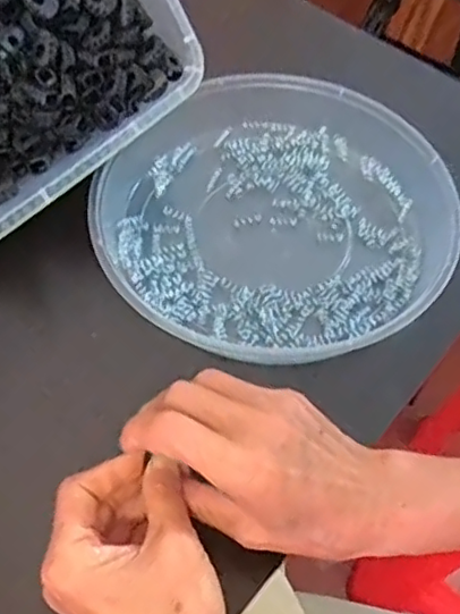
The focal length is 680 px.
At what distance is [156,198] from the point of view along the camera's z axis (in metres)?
0.483

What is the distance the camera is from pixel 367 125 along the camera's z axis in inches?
19.88

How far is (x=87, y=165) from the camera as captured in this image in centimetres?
41.5

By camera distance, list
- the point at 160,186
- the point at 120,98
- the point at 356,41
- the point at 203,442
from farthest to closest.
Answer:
the point at 356,41, the point at 160,186, the point at 120,98, the point at 203,442

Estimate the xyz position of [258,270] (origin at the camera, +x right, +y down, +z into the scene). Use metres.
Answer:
(0.019, -0.024, 0.451)

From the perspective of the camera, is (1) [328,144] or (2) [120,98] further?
(1) [328,144]

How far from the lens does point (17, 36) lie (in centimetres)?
42.5

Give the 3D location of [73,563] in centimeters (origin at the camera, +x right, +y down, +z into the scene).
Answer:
(-6.7, 10.9, 28.8)

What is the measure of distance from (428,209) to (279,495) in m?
0.258

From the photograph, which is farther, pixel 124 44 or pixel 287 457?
pixel 124 44

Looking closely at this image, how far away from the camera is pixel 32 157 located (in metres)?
0.433

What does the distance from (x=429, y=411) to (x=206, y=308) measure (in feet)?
2.854

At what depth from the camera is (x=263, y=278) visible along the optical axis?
0.447 meters

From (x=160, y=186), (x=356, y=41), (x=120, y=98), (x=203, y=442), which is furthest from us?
(x=356, y=41)

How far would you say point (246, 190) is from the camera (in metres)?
0.491

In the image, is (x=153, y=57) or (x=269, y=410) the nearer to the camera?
(x=269, y=410)

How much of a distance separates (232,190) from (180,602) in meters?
0.297

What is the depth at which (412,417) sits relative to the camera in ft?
3.954

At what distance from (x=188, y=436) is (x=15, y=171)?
22.8cm

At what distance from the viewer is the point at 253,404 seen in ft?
1.028

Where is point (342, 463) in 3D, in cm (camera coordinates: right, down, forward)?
(5.3, 7.3, 31.5)

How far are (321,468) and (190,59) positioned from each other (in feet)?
0.958

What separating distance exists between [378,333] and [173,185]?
18.8cm
